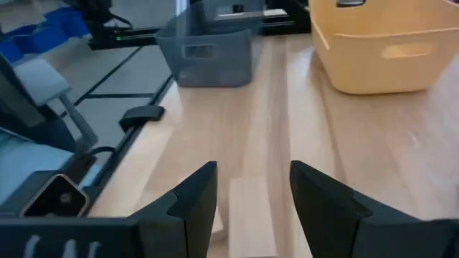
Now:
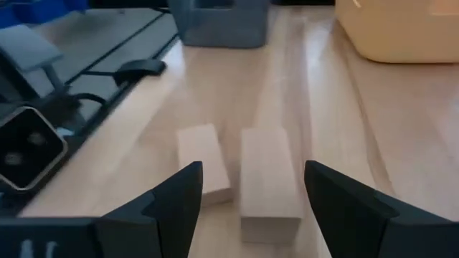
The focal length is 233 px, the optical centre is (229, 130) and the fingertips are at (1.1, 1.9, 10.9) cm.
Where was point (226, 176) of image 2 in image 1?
[220, 220]
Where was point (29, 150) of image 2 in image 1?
[60, 209]
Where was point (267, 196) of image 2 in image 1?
[250, 237]
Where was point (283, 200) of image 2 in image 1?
[261, 242]
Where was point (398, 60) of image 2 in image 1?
[365, 92]
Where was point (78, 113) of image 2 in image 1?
[94, 166]
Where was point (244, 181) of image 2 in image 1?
[233, 227]
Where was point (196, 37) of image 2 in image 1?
[190, 80]
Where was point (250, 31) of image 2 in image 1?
[237, 72]
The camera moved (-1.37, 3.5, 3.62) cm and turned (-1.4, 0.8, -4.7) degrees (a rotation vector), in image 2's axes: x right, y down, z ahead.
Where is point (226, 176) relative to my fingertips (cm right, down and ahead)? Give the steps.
Match in image 1: (220, 220)
Lens distortion: small
Corrected for the turn = (220, 220) rotated by (1.4, -0.8, 4.7) degrees = (210, 212)
Parallax in y = 212 - 176 = 36 px
Pixels from centre = 212 - 130 = 82 px
Depth = (focal length · move down - pixels from centre · move ahead) / parallax = (233 · 3.5 - 82 · 3.62) / 36 = (815.5 - 296.84) / 36 = 518.66 / 36 = 14.4 cm
Right of the camera = (x - centre x) · depth / focal length = (226 - 229) · 14.4 / 233 = -0.2 cm
Down from the camera = (y - centre y) · depth / focal length = (176 - 130) · 14.4 / 233 = 2.8 cm
From the fingertips = (right, down, depth) - fingertips = (-0.2, 2.8, 14.4) - (1.1, 1.9, 10.9) = (-1.3, 0.9, 3.5) cm
Between the fingers? no
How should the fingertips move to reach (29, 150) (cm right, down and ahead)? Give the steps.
Match in image 1: (60, 209)
Lens distortion: small
Corrected for the turn = (60, 209) rotated by (1.4, -0.8, 4.7) degrees = (51, 189)
Parallax in y = 189 - 150 = 39 px
Pixels from centre = 189 - 130 = 59 px
Depth = (focal length · move down - pixels from centre · move ahead) / parallax = (233 · 3.5 - 59 · 3.62) / 39 = (815.5 - 213.58) / 39 = 601.92 / 39 = 15.4 cm
Right of the camera ≈ -13.4 cm
Down from the camera ≈ 1.3 cm
From the fingertips = (right, down, depth) - fingertips = (-13.4, 1.3, 15.4) - (1.1, 1.9, 10.9) = (-14.5, -0.6, 4.5) cm
Between the fingers? no
